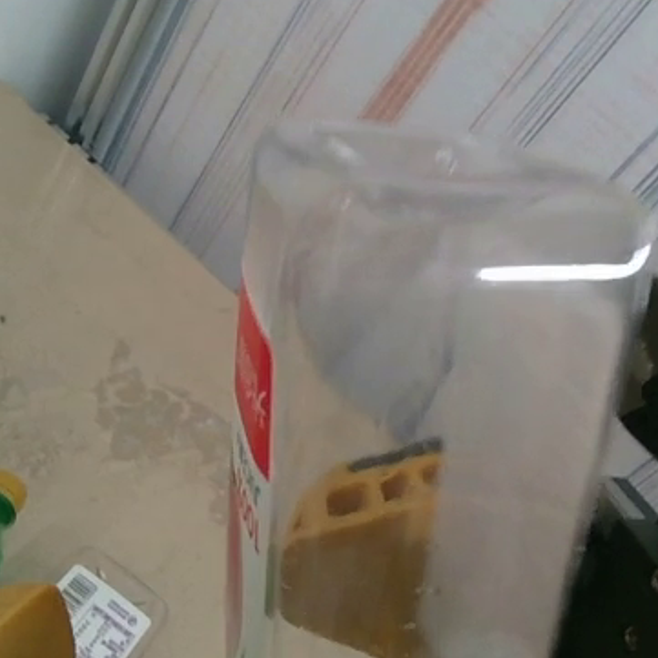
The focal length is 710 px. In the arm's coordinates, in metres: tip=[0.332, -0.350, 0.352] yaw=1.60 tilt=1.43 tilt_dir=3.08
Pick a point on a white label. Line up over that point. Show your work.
White label: pixel (110, 624)
Where the gripper would land: below the picture
Offset right in the picture ≈ 0.025 m
Offset up in the picture ≈ 0.159 m
Picture right, in the arm's axes = (cos(yaw), sin(yaw)) = (cos(1.60), sin(1.60)) = (-0.029, 1.000)
Picture up, in the arm's axes = (-sin(yaw), cos(yaw)) = (-1.000, -0.029)
Move = offset right × picture right + offset up × picture up = 0.025 × (-0.029, 1.000) + 0.159 × (-1.000, -0.029) = (-0.160, 0.020) m
Target = tip + move = (0.332, -0.350) + (-0.160, 0.020) = (0.172, -0.330) m
Length of the move = √((-0.160)² + 0.020²) = 0.161 m
Lined up before moving (within 0.02 m)? 0.161 ≥ 0.02, so no
